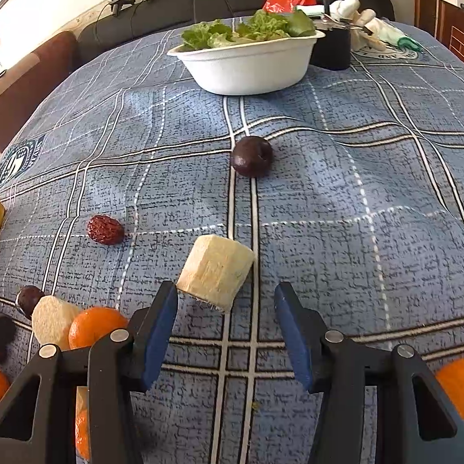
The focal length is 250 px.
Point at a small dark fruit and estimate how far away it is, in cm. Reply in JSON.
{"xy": [252, 156], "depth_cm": 15.9}
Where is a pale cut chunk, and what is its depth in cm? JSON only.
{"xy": [218, 265], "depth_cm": 11.3}
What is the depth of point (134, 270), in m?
0.153
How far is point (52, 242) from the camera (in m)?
0.185
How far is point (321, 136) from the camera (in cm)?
15.7
